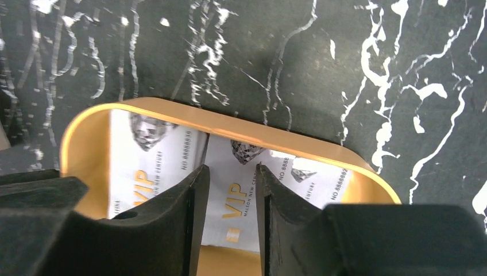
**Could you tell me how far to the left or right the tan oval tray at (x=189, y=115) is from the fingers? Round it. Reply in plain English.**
To line the gripper up with the tan oval tray at (x=189, y=115), it needs to move 0.02 meters to the left.

